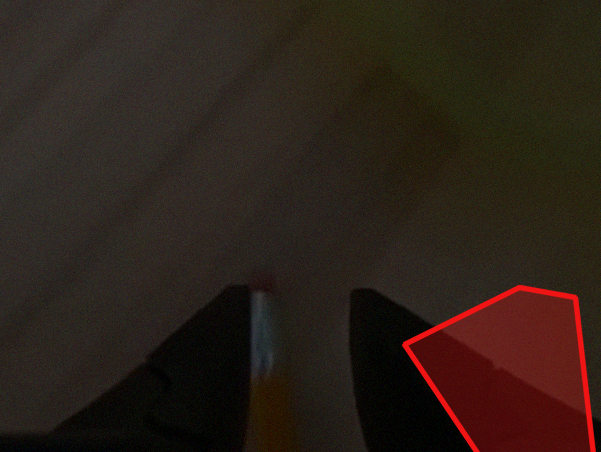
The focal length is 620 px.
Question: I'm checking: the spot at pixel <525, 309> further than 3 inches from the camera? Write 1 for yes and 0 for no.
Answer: 1

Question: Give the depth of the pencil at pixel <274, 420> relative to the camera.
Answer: about 4.9 inches

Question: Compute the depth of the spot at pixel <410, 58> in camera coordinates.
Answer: about 6.2 inches

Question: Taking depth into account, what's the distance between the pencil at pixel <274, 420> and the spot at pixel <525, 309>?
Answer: about 2.3 inches

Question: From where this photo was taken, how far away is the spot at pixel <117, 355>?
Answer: about 5.1 inches

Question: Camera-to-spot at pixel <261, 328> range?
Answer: about 5.2 inches

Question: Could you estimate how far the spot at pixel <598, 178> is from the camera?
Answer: about 5.9 inches

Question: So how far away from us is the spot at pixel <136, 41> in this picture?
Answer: about 6.1 inches

